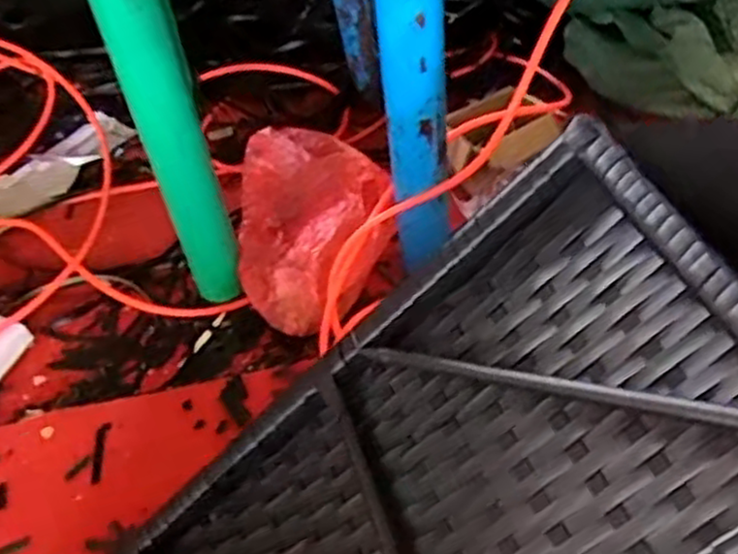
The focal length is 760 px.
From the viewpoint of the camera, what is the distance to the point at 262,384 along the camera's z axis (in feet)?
2.670

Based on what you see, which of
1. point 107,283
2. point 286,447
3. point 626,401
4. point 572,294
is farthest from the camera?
point 107,283

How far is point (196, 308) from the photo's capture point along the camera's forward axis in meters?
0.899

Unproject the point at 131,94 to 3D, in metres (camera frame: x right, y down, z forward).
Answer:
(-0.221, -0.169, 0.714)

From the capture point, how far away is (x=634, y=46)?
1.153 m

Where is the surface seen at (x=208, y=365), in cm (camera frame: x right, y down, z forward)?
(-18.1, 9.9, 84.8)

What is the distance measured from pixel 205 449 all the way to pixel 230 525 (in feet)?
0.941

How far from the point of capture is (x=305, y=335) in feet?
2.792

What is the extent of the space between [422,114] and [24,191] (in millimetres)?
635

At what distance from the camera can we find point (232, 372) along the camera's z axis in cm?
83.8

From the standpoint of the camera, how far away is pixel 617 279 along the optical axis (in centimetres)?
37.7

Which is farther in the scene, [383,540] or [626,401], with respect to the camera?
[383,540]

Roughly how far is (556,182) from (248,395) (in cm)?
49.0

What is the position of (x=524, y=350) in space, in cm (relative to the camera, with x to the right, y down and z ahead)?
(8.2, 3.9, 39.7)

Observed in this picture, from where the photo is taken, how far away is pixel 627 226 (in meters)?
0.384

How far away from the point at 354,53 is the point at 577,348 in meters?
0.851

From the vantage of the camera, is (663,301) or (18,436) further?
(18,436)

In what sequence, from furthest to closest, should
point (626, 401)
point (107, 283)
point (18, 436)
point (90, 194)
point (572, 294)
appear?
point (90, 194) → point (107, 283) → point (18, 436) → point (572, 294) → point (626, 401)

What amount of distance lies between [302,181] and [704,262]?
665mm

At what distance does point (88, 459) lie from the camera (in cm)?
77.0

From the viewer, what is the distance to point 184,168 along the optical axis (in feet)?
2.685

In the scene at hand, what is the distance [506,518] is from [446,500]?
0.039m

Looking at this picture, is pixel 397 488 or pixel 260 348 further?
pixel 260 348
